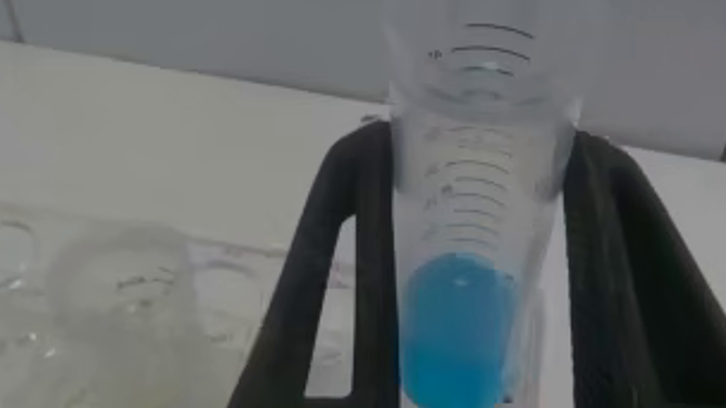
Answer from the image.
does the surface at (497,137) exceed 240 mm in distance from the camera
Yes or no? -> No
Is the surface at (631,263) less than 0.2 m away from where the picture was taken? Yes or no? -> Yes
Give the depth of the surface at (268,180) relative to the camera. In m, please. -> The depth is 0.373 m.
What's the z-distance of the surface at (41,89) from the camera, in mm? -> Close to 416 mm.
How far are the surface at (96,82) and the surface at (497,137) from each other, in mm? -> They're about 355 mm apart.
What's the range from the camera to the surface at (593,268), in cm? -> Roughly 10.0 cm from the viewpoint.
